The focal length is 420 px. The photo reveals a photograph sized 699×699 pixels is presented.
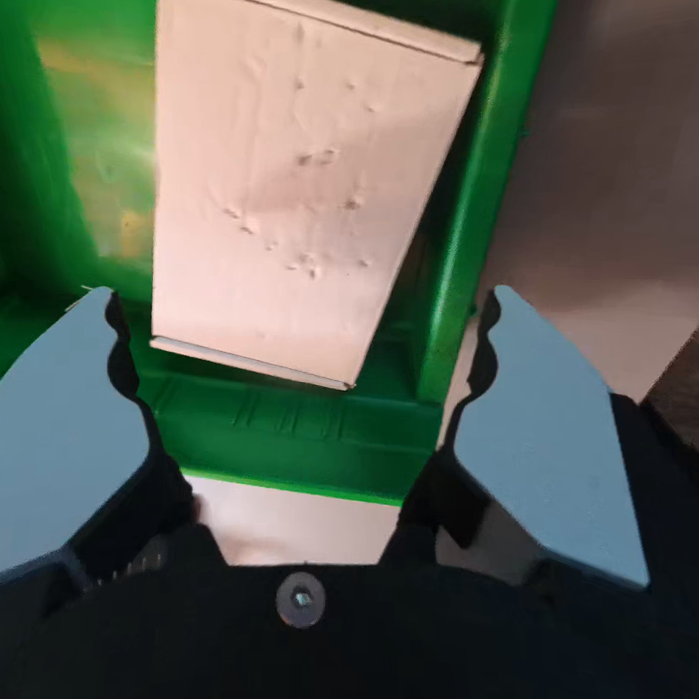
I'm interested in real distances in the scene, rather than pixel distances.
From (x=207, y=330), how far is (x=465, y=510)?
0.522 ft

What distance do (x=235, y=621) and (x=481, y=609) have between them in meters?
0.028

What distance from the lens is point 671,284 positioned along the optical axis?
23.3 cm

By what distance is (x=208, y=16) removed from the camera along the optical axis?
0.121 meters

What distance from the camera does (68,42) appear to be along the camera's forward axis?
0.170 m

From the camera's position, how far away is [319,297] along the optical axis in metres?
0.185

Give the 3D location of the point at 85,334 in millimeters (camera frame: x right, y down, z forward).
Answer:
(-63, -4, 93)

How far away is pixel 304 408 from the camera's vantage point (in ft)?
0.737

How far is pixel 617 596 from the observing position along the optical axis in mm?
61

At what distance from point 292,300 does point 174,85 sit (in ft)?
0.311

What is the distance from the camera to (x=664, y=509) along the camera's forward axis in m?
0.071

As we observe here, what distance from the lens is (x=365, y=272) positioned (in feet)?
0.580

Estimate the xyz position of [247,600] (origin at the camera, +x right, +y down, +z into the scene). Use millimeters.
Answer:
(-13, 29, 51)

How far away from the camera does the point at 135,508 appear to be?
6.6cm

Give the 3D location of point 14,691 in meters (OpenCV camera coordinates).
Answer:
(-0.034, 0.034, 0.043)

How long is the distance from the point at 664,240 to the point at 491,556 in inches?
8.39
